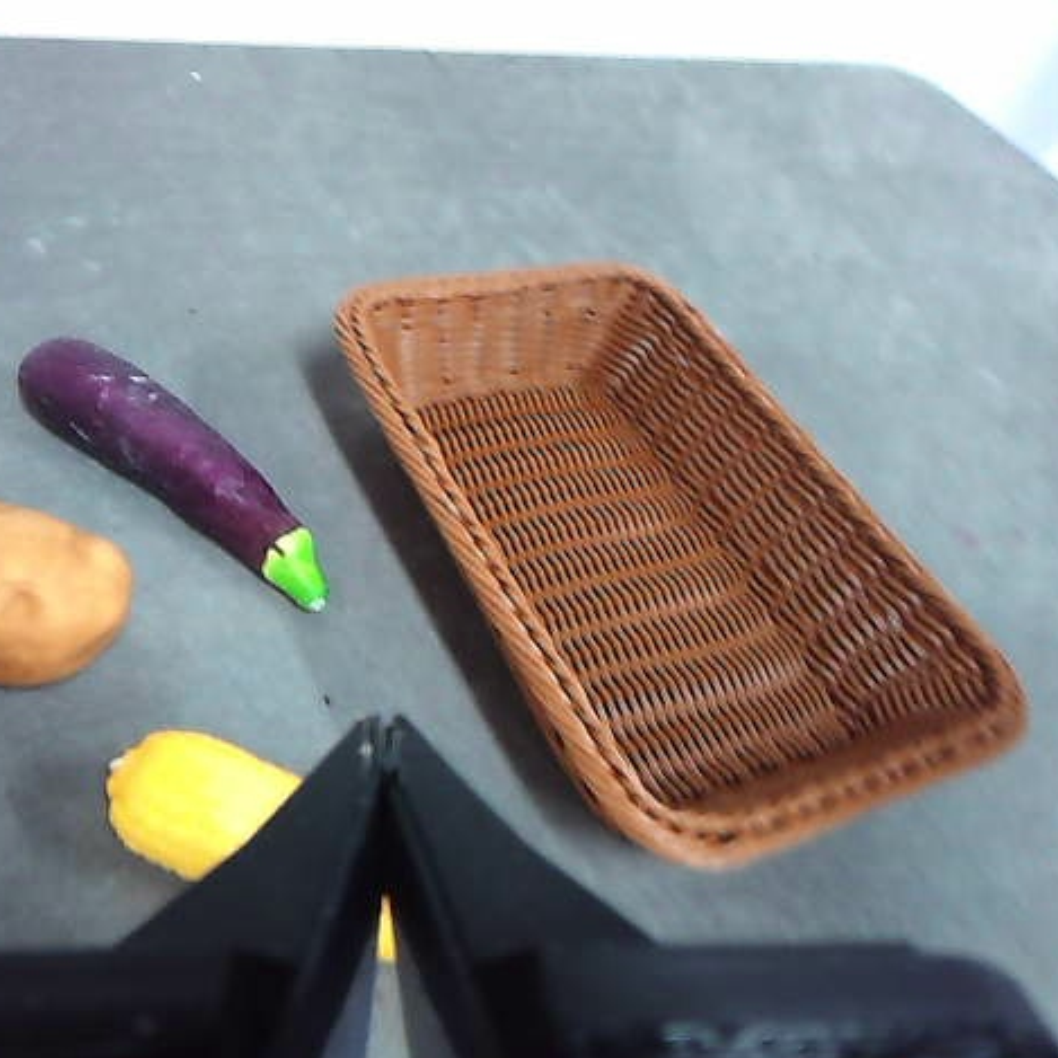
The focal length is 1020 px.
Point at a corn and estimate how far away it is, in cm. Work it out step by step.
Location: (197, 804)
Endpoints: (159, 865), (222, 740)
Apparent size = sqrt((222 - 159)**2 + (865 - 740)**2) = 140 px
True size ~ 4.2 cm
Distance from the camera = focal length * true size / apparent size = 1020 * 4.2 / 140 = 30.6 cm
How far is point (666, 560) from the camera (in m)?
0.480
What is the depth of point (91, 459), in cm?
45.5
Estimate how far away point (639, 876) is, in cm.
38.3
